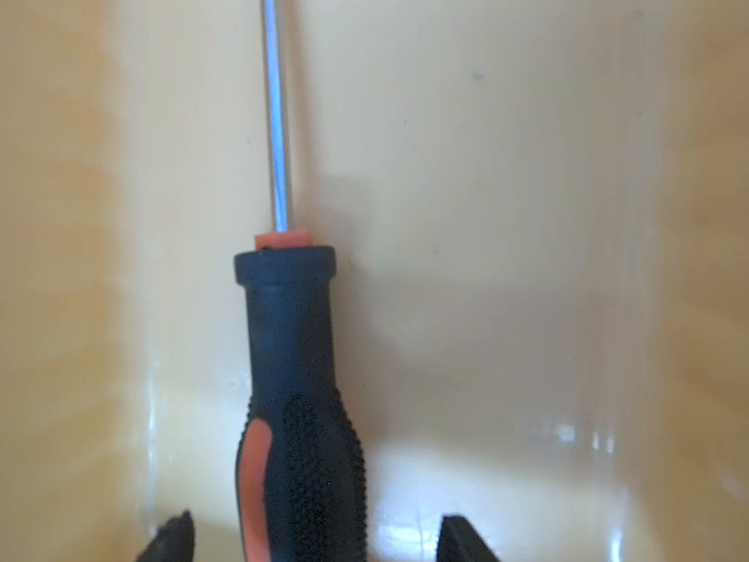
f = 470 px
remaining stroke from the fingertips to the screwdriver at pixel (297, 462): 15mm
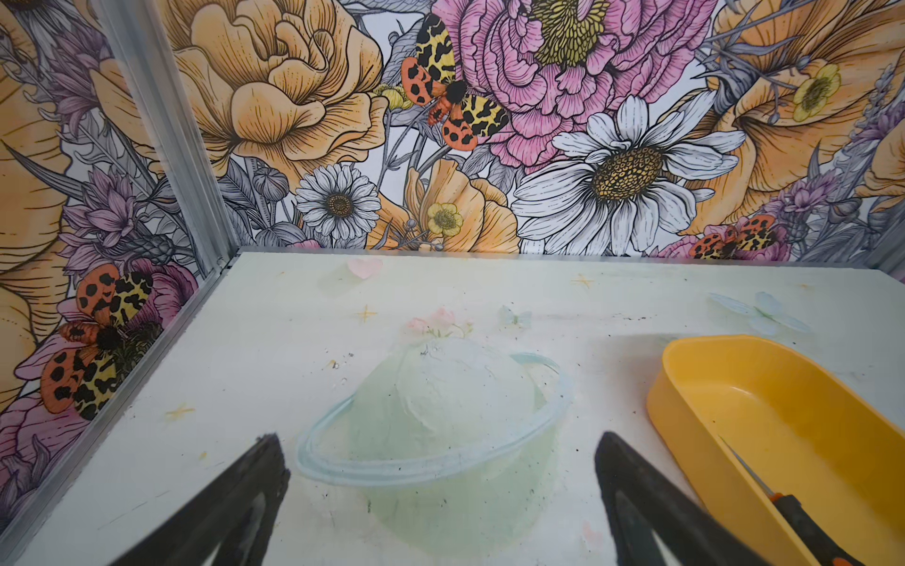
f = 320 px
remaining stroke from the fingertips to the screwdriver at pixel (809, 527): 71mm
